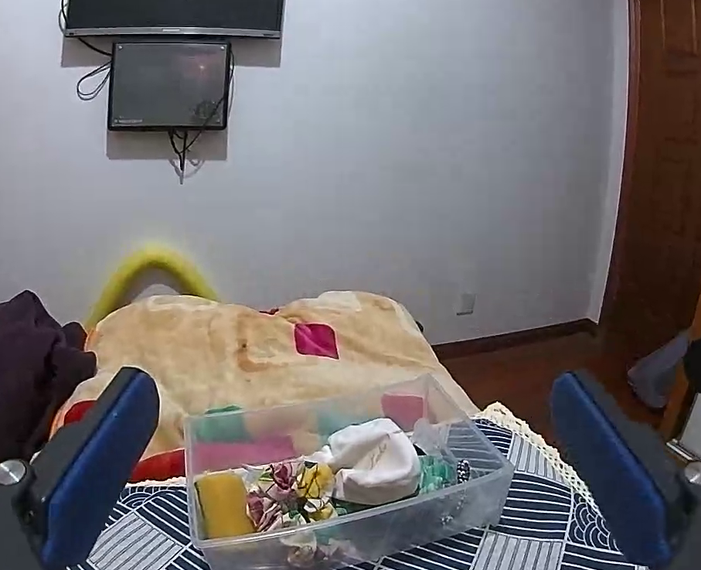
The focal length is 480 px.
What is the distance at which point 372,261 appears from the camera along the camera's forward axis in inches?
72.05

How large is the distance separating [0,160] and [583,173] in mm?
2481

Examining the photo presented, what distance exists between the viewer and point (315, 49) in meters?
1.50

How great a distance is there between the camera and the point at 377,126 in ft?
5.46

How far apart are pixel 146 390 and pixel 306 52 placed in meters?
1.61

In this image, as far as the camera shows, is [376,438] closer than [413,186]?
Yes

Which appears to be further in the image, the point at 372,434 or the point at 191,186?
the point at 191,186

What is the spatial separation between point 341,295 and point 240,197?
0.69 metres

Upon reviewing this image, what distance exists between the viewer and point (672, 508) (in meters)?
0.07

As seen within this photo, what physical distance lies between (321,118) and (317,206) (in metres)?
0.31

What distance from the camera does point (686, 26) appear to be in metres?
1.53

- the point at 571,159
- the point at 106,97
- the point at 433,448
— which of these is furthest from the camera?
the point at 571,159

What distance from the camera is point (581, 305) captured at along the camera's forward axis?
235.1cm

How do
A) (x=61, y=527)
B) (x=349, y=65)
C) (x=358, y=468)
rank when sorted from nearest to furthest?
(x=61, y=527), (x=358, y=468), (x=349, y=65)

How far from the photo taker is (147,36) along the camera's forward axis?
1252 millimetres

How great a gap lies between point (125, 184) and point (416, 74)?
1.12 meters

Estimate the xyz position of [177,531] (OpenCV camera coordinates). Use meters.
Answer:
(-0.155, 0.227, 0.369)

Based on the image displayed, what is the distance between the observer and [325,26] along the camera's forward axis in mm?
1482

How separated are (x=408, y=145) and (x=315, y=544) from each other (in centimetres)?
160.2

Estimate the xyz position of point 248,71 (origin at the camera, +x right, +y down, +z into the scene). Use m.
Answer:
(-0.345, -0.706, 1.449)

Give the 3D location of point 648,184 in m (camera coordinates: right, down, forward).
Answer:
(1.446, -0.454, 1.944)

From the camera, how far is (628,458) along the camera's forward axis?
0.08m

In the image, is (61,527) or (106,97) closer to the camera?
(61,527)
